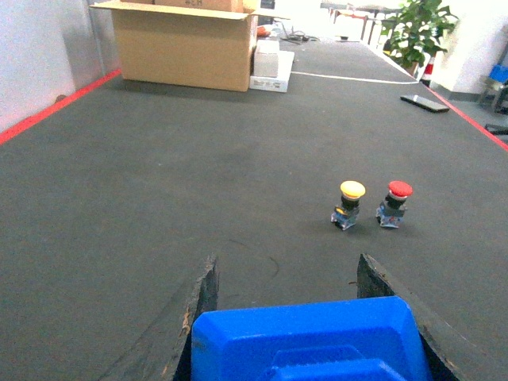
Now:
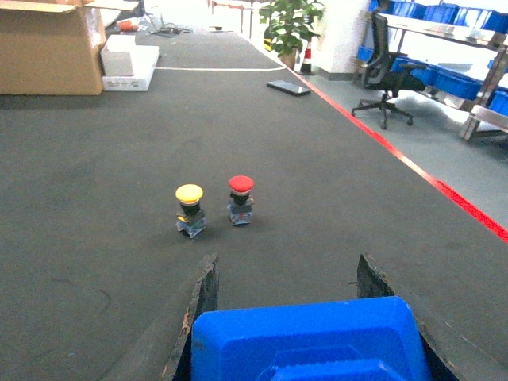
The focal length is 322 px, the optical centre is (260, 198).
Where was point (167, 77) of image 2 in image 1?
[301, 81]
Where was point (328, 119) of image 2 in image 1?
[470, 139]
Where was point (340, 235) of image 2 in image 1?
[494, 257]
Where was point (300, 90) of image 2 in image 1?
[437, 106]
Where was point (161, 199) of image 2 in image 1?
[312, 191]
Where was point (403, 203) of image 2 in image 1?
out of view
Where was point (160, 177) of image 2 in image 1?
[308, 171]
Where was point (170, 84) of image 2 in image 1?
[306, 88]
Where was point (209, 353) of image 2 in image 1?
on the gripper
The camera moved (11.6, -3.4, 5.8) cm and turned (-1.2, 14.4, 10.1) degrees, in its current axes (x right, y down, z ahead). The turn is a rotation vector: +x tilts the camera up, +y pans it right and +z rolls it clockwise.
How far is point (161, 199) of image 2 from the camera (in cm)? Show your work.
In image 1: (312, 191)
Lens distortion: small
Corrected for the turn = (312, 191) rotated by (1.2, -14.4, -10.1) degrees = (228, 183)
Disparity in x = 228 - 161 = 67 px
Pixels from centre = 228 - 260 = -32 px
Depth = (focal length × move right - pixels from centre × move ahead) / disparity = (322 × 11.6 - (-32) × 5.8) / 67 = (3735.2 - (-185.6)) / 67 = 3920.8 / 67 = 58.5 cm
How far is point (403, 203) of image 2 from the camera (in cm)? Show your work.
In image 1: out of view, so can't triangulate
Depth ≈ 63.6 cm
